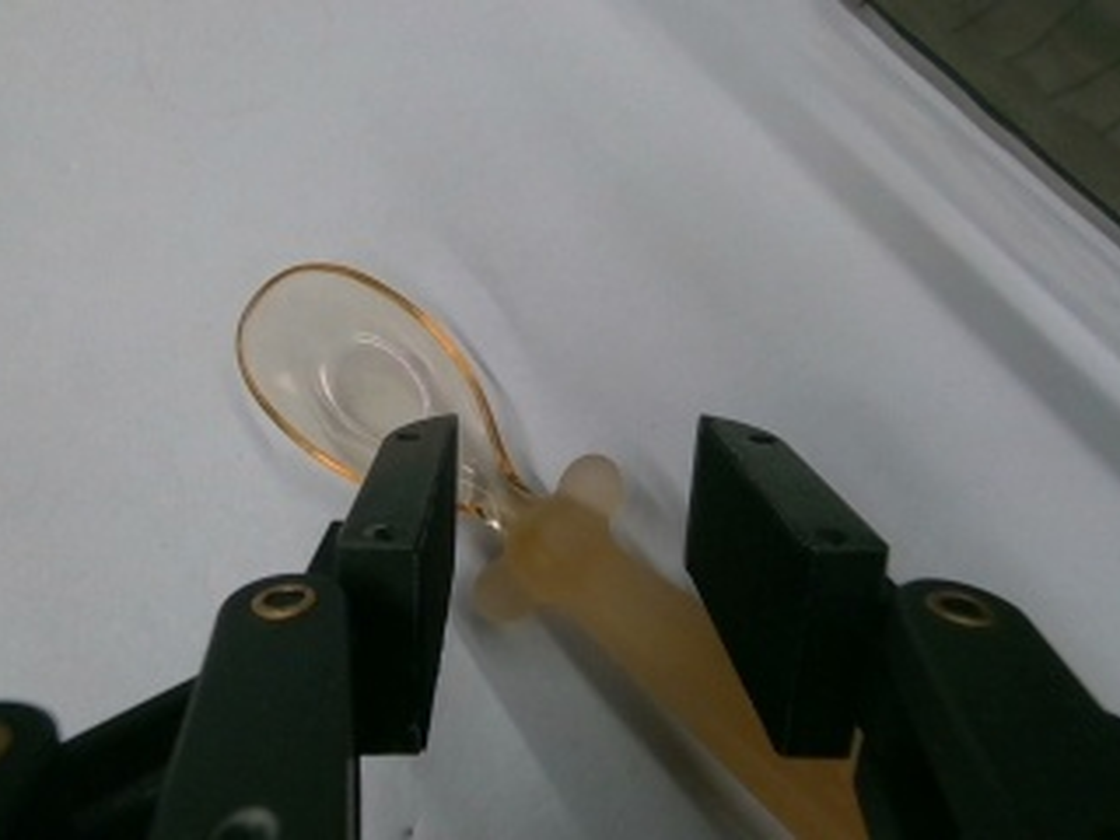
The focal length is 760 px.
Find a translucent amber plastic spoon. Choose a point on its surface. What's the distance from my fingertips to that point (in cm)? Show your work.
Where the fingertips would meet: at (559, 465), depth: about 11.2 cm
Translucent amber plastic spoon: at (355, 362), depth: about 12.3 cm
Ahead = object depth - fingertip depth = 12.3 - 11.2 = 1.1 cm
Right of the fingertips: about -3.2 cm
Down from the fingertips: about -1.6 cm
Straight-line distance = sqrt(ahead^2 + right^2 + down^2) = sqrt(1.1^2 + (-3.2)^2 + (-1.6)^2) = 3.7 cm
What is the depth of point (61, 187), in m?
0.140
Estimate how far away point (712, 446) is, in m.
0.086
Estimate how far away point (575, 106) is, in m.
0.139
